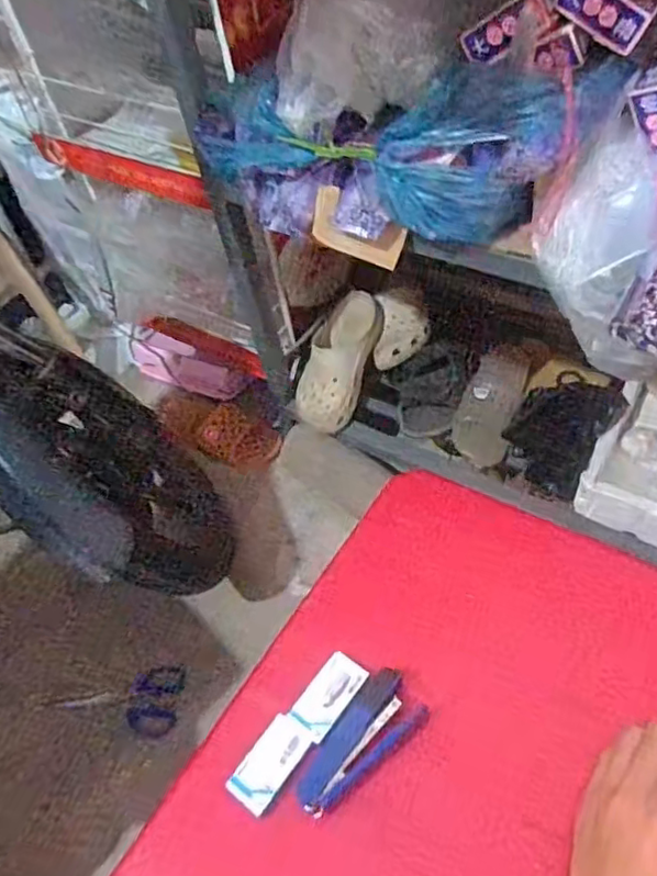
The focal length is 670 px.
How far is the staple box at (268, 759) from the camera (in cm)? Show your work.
Edges: (301, 723), (240, 805)
True size ≈ 6.5 cm
Size in pixels = √((301 − 240)² + (805 − 723)²) = 102 px
Depth = focal length × true size ÷ size in pixels = 670 × 6.5 ÷ 102 = 42.7 cm
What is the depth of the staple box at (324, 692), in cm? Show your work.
Edges: (355, 661), (304, 729)
True size ≈ 5.7 cm
Size in pixels = √((355 − 304)² + (729 − 661)²) = 85 px
Depth = focal length × true size ÷ size in pixels = 670 × 5.7 ÷ 85 = 44.9 cm
